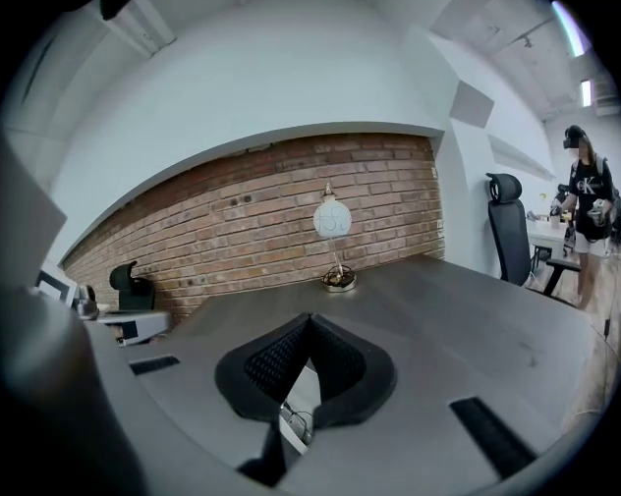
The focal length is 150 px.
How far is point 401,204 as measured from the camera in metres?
0.673

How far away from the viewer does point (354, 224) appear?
68.0cm

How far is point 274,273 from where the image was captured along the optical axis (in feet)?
2.307

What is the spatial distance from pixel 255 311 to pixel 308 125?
0.740 m

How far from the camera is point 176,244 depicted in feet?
2.157

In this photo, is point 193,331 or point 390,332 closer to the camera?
point 390,332

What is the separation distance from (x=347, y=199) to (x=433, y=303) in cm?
53.3

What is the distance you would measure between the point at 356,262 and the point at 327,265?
14.3 cm

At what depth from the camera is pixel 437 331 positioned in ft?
0.812

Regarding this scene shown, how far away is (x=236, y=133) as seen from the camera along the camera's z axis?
1.524 ft

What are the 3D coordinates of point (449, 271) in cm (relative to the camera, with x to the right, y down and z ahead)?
(56.1, 9.8, 46.5)

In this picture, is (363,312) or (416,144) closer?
(363,312)

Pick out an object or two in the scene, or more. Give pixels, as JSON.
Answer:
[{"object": "case", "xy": [298, 394]}, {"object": "glasses", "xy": [301, 422]}, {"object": "person", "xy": [589, 192]}]

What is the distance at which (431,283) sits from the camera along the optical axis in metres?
0.434

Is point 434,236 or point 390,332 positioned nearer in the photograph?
point 390,332

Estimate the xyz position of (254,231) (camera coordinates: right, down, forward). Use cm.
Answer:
(-26.4, -7.8, 66.7)

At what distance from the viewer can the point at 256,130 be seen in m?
0.468

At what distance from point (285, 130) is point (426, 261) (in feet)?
2.833
